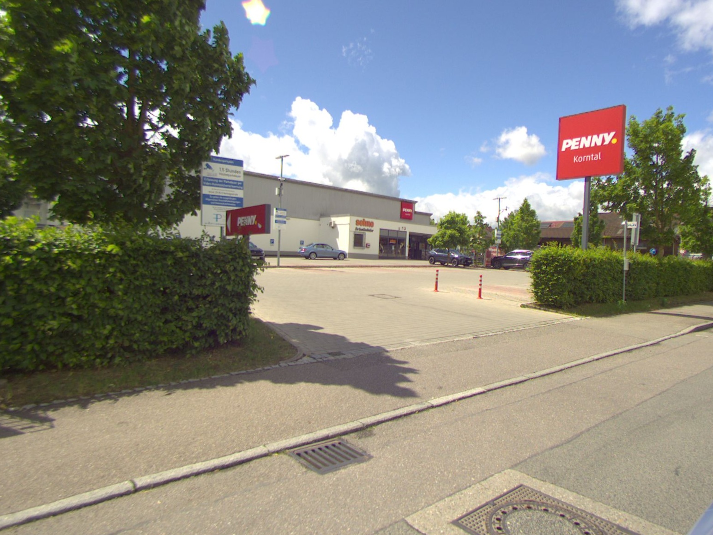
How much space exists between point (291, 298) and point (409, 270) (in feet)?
53.3

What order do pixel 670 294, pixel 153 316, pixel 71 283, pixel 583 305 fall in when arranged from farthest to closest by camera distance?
pixel 670 294 → pixel 583 305 → pixel 153 316 → pixel 71 283

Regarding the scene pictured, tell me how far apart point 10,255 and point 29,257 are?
162 mm

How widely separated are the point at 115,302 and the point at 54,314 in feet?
1.99

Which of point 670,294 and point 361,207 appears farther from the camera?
point 361,207

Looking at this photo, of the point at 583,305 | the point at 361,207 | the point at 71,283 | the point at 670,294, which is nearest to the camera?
the point at 71,283

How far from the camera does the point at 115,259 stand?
5554mm

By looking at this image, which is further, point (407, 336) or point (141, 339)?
point (407, 336)

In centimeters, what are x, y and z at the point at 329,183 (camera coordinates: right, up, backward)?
(-296, 883, -5017)

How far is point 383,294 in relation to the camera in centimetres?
1383

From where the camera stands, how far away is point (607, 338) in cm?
915

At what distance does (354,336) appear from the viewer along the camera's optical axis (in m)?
8.07

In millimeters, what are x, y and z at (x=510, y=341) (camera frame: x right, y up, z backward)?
(2857, -1314, -8459)

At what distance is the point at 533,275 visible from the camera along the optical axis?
13.3 meters

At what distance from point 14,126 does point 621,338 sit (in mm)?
11691

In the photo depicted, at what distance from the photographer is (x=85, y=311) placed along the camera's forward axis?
536 centimetres

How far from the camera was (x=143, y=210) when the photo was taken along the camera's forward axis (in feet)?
26.4

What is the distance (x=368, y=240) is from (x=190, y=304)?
41349 millimetres

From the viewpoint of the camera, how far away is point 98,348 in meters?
5.56

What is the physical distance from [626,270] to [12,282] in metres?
16.5

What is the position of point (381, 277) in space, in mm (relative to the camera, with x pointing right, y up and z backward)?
(1161, -428, -21068)

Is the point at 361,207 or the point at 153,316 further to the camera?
the point at 361,207

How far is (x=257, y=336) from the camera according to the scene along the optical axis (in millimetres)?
7223
